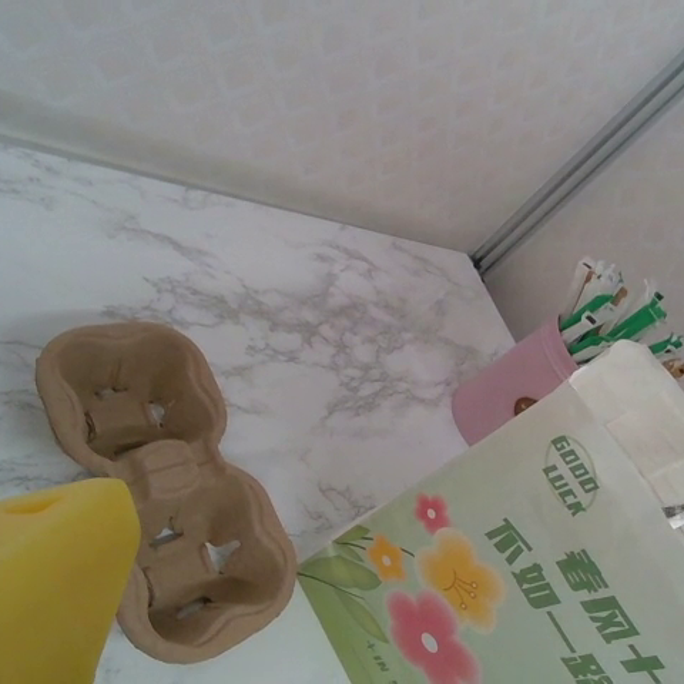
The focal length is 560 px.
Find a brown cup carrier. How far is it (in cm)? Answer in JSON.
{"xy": [130, 392], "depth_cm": 39.0}
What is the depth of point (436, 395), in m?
0.63
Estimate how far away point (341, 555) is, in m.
0.36
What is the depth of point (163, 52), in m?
0.47
